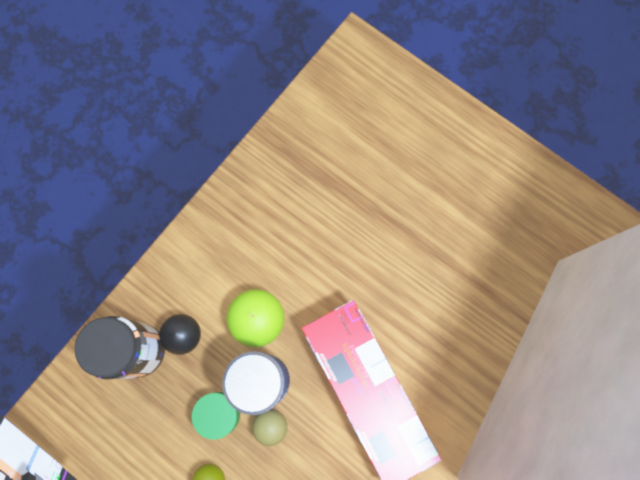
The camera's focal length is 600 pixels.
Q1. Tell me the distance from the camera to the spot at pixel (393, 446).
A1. 26.3 inches

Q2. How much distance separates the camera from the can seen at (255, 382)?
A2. 25.0 inches

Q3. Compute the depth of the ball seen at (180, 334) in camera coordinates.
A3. 28.3 inches

